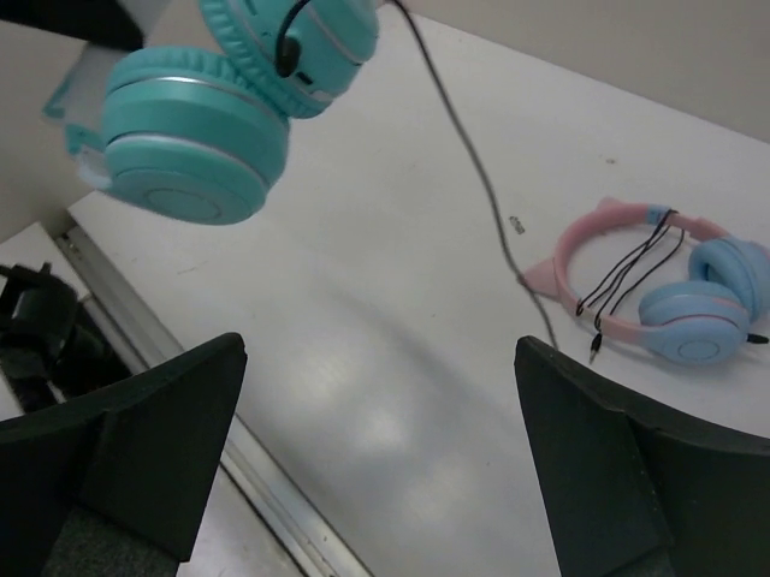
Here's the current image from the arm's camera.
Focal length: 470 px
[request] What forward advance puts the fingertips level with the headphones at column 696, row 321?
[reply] 160mm
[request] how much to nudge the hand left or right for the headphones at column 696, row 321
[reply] 267mm to the right
